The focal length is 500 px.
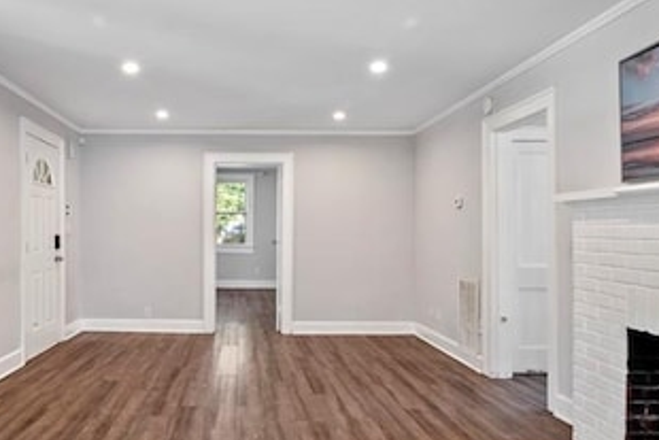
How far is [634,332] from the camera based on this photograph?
9.30ft

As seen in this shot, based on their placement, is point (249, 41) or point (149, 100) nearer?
point (249, 41)

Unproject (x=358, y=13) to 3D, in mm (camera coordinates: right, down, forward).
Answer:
(121, -1165, 2907)

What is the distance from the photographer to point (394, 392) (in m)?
3.95

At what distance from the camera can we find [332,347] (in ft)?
17.7

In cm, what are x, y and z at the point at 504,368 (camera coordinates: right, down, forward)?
(141, 127, 451)

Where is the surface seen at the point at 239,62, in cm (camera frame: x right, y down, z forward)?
(-70, -115, 361)

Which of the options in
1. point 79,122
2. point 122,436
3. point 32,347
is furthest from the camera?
point 79,122

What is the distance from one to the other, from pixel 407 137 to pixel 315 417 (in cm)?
387

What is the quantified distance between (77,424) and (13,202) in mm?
2117

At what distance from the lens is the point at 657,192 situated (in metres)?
2.61

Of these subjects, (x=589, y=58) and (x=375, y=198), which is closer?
(x=589, y=58)

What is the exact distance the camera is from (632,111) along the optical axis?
298 centimetres

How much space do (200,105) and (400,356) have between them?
3168 mm

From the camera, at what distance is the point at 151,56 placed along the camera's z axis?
338cm

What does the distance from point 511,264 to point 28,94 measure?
4.49m

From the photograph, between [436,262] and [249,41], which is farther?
[436,262]

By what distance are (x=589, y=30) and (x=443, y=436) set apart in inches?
102

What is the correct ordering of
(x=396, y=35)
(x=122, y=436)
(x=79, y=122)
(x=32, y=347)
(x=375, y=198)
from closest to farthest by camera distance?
(x=122, y=436)
(x=396, y=35)
(x=32, y=347)
(x=79, y=122)
(x=375, y=198)

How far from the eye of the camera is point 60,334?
4941mm

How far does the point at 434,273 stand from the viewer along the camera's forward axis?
18.6 ft

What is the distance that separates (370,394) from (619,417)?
1578 mm

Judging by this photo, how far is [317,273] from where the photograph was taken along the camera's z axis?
19.8ft
